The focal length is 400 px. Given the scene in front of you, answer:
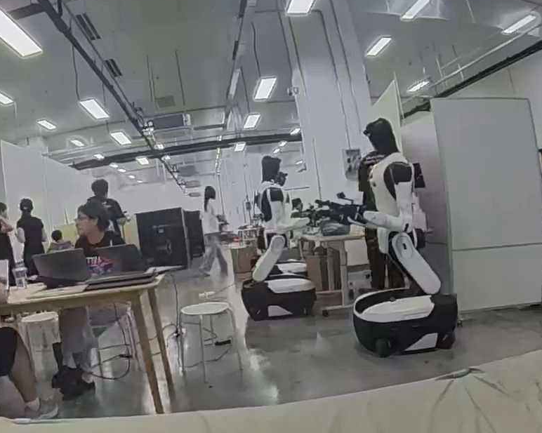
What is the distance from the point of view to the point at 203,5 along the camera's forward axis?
253.33 inches

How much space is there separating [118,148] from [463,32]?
7710 millimetres

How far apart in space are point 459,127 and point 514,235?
3.208 ft

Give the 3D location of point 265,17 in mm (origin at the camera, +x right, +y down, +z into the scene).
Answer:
(75, -3584, 6790)

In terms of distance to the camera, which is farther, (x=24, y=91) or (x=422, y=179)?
(x=24, y=91)

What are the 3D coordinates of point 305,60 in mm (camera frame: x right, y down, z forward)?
(616, -2432, 6047)

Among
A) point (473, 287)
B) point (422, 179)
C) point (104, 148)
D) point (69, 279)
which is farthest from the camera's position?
point (104, 148)

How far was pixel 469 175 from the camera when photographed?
307.3 cm

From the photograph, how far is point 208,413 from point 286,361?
1.74 m

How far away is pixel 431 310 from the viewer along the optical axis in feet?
8.12

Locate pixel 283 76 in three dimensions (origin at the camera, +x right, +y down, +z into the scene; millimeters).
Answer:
(325, -2667, 7491)

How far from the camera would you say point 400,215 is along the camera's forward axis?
250.5 cm

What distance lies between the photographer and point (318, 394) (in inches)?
80.86

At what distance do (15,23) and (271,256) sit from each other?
140.55 inches

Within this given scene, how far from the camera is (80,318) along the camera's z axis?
2.18m

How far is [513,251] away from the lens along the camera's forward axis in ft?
10.06

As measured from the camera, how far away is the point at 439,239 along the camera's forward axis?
130.45 inches

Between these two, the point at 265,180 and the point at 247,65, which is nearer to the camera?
the point at 265,180

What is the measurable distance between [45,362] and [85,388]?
59.9cm

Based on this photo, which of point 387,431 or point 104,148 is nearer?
point 387,431

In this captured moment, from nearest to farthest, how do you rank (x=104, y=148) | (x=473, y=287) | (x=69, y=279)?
1. (x=69, y=279)
2. (x=473, y=287)
3. (x=104, y=148)

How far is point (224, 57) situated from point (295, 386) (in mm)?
7226

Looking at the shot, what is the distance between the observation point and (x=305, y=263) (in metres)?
4.79
